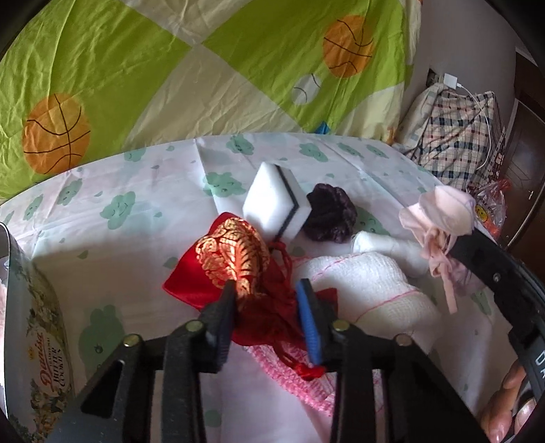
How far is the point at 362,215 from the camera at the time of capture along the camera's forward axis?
0.234 meters

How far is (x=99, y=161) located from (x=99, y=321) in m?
0.286

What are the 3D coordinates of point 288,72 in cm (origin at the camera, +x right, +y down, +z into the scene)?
(3.2, -27.4, 31.9)

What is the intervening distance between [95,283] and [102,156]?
0.262m

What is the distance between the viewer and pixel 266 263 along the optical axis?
11.5cm

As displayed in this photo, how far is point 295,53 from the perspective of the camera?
0.964 feet

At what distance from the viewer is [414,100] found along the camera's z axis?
468 mm

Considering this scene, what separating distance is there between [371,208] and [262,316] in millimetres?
209

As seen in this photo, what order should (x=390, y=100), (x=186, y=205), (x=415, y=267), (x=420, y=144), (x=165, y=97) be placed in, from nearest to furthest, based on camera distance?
(x=415, y=267), (x=186, y=205), (x=165, y=97), (x=390, y=100), (x=420, y=144)

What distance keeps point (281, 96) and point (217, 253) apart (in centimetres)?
34.4

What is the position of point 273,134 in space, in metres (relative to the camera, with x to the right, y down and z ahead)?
(0.003, -0.163, 0.376)

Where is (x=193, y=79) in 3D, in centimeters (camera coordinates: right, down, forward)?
(-12.2, -22.5, 26.2)

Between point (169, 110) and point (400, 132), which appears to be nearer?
point (169, 110)

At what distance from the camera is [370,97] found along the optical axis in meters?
0.406

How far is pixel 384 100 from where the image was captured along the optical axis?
397mm

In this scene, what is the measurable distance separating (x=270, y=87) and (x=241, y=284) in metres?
0.358

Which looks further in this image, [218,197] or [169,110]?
[169,110]

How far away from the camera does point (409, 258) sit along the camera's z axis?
15.5cm

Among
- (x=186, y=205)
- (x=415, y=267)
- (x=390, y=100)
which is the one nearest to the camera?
(x=415, y=267)

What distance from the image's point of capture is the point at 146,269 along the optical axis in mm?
146

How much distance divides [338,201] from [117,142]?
0.350 m

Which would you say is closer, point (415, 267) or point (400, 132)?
point (415, 267)

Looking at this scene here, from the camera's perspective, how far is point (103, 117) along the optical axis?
220 millimetres
